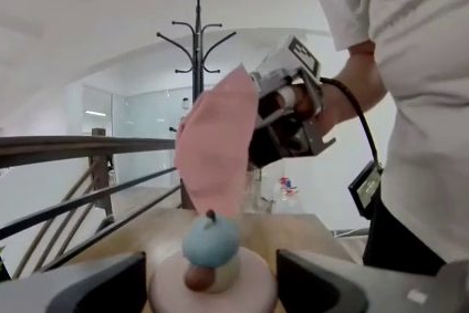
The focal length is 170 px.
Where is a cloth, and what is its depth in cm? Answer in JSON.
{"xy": [215, 135], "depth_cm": 12.5}
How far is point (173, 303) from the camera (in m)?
0.08
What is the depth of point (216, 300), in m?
0.08
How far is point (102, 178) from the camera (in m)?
2.13
